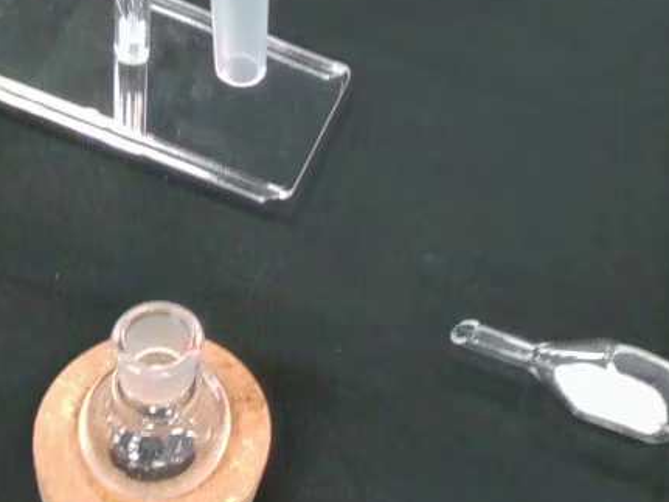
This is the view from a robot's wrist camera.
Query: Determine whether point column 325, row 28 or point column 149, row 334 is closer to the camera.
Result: I'd say point column 149, row 334.
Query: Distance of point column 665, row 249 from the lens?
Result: It's 470 millimetres away.
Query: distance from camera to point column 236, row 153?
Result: The depth is 450 millimetres.
